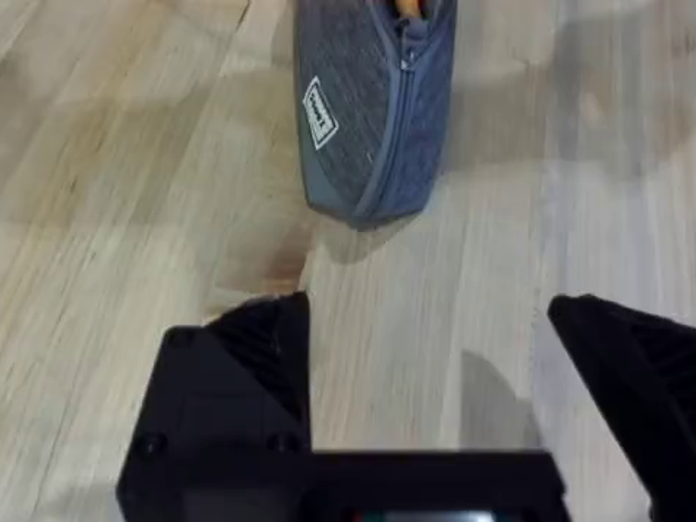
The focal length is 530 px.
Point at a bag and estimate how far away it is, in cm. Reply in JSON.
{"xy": [370, 108], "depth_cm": 26.7}
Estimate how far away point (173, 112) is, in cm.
34.4
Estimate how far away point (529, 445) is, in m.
0.28
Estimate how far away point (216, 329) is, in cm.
11.6
